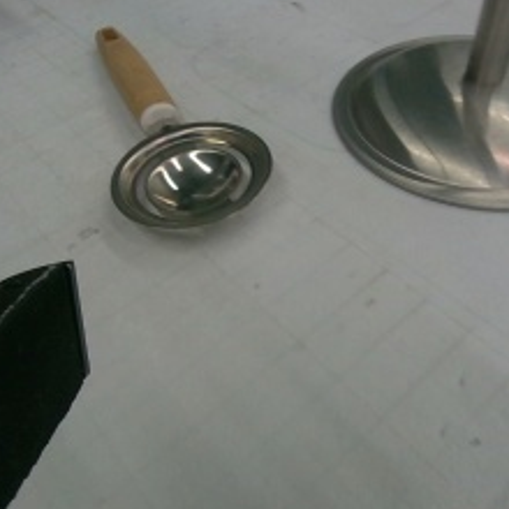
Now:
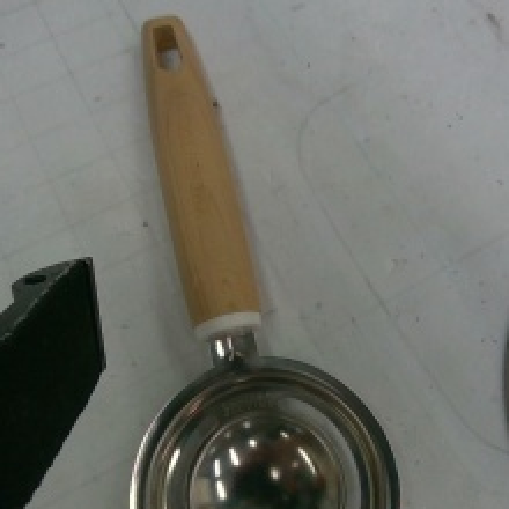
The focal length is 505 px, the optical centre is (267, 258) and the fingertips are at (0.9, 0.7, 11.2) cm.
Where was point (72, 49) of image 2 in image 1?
[55, 58]
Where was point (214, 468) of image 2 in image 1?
[161, 176]
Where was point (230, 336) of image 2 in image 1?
[160, 120]
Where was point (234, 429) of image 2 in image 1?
[170, 161]
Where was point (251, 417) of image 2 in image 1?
[179, 155]
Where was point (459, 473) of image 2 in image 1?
[315, 163]
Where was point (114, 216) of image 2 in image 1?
[89, 112]
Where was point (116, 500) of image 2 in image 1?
[103, 220]
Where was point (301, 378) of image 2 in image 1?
[206, 130]
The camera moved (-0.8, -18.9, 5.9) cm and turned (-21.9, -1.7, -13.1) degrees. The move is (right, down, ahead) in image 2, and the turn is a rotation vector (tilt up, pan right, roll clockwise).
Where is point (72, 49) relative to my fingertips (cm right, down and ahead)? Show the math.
Same point in image 1: (55, 58)
Lens distortion: small
With the camera's turn undone = (55, 58) rotated by (21.9, 1.7, 13.1) degrees = (103, -276)
Shift in y = -276 - 49 = -325 px
Pixels from centre = -276 - 258 = -534 px
Depth = (focal length · move down - pixels from centre · move ahead) / shift = (505 · (-18.9) - (-534) · 5.9) / (-325) = (-9544.5 - (-3150.6)) / (-325) = -6393.9 / (-325) = 19.7 cm
Right of the camera = (x - centre x) · depth / focal length = (72 - 267) · 19.7 / 505 = -7.6 cm
Down from the camera = (y - centre y) · depth / focal length = (49 - 258) · 19.7 / 505 = -8.2 cm
Offset = (right, down, depth) - fingertips = (-7.6, -8.2, 19.7) - (0.9, 0.7, 11.2) = (-8.5, -8.9, 8.5) cm
Between the fingers? no
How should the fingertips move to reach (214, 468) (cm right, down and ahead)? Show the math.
Same point in image 1: (161, 176)
Lens distortion: small
With the camera's turn undone = (161, 176) rotated by (21.9, 1.7, 13.1) degrees = (210, -70)
Shift in y = -70 - 468 = -538 px
Pixels from centre = -70 - 258 = -328 px
Depth = (focal length · move down - pixels from centre · move ahead) / shift = (505 · (-18.9) - (-328) · 5.9) / (-538) = (-9544.5 - (-1935.2)) / (-538) = -7609.3 / (-538) = 14.1 cm
Right of the camera = (x - centre x) · depth / focal length = (214 - 267) · 14.1 / 505 = -1.5 cm
Down from the camera = (y - centre y) · depth / focal length = (468 - 258) · 14.1 / 505 = 5.9 cm
Offset = (right, down, depth) - fingertips = (-1.5, 5.9, 14.1) - (0.9, 0.7, 11.2) = (-2.4, 5.2, 2.9) cm
Between the fingers? no
